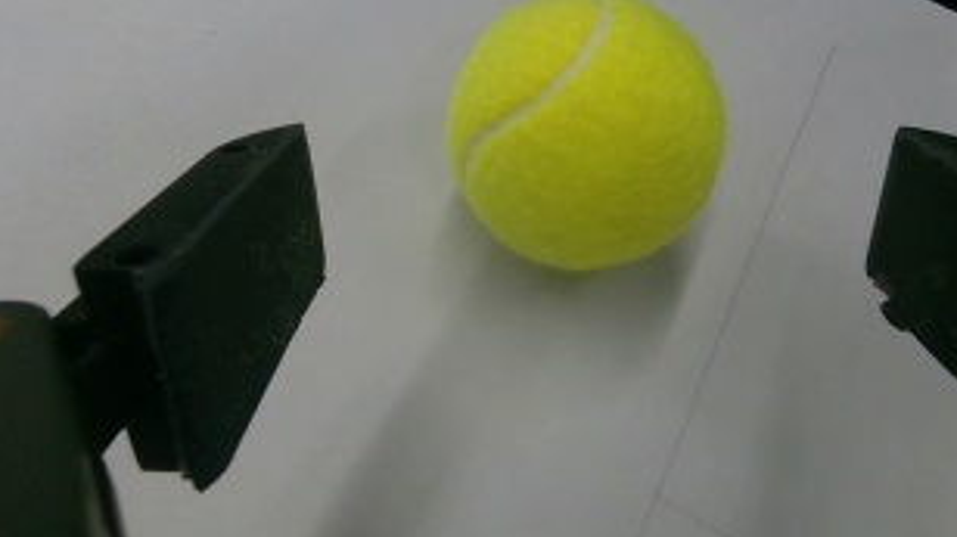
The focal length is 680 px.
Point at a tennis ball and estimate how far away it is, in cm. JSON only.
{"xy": [588, 116], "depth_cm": 13.5}
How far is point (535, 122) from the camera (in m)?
0.14
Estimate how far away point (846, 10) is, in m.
0.28
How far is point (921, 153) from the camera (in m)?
0.08
